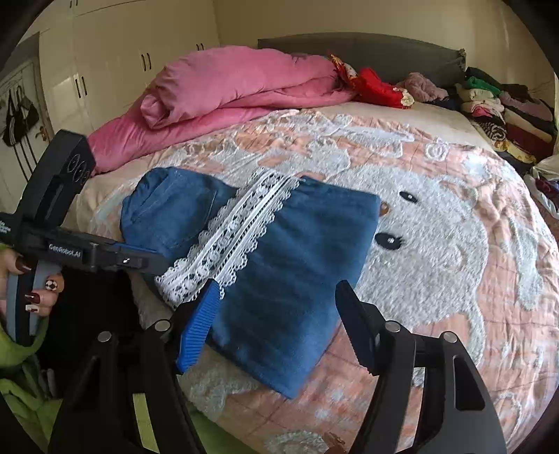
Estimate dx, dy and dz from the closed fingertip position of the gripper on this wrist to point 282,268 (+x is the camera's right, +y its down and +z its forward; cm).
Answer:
(0.3, -0.3, 5.9)

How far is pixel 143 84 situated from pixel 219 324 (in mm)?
2546

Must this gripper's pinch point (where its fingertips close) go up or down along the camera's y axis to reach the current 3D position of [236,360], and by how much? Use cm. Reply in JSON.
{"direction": "down", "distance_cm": 6.2}

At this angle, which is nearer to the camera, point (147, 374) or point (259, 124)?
point (147, 374)

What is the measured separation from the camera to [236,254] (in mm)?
208

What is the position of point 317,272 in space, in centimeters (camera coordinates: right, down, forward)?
(3.4, 3.7, 17.9)

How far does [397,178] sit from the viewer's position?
31.1 cm

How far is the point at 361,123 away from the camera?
0.535 metres

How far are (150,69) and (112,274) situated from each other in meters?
2.488

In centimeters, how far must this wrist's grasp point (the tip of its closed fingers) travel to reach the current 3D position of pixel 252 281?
6.0

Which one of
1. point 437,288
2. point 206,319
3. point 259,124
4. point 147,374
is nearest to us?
point 147,374

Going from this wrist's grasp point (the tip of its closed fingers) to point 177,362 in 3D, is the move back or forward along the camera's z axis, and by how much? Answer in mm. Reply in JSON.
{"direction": "back", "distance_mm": 70}

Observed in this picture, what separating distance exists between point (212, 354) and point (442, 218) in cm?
31.6

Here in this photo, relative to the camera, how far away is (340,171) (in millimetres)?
331

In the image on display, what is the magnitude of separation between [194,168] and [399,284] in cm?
42.3

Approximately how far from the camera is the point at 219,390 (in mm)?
146

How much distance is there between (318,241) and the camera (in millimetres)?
211

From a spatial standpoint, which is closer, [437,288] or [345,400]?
[345,400]

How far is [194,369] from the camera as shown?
0.162m

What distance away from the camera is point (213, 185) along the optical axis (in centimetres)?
29.0

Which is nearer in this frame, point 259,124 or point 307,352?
point 307,352

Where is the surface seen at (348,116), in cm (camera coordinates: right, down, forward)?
(20.9, -33.1, 54.1)

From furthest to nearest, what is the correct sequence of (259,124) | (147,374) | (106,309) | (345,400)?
(259,124) > (106,309) > (345,400) > (147,374)

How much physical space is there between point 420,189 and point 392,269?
0.187 meters

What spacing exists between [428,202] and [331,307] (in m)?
0.231

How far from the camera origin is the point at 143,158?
57.2 centimetres

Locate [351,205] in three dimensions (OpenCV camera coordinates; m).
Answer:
(0.085, -0.027, 0.232)
